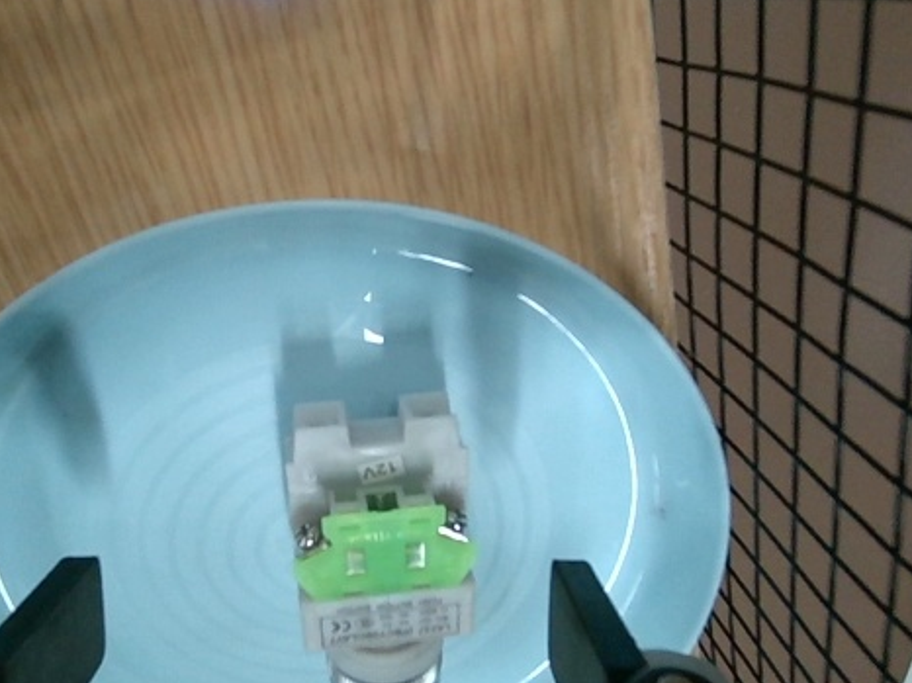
What forward advance puts the fingertips level with the plate at 136,486?
0.012 m

How far is the button at 378,572 from the end effector fingertips?
0.019 m

Gripper-to-plate at 136,486 alignment offset, please.
left: 0.045 m, up: 0.022 m

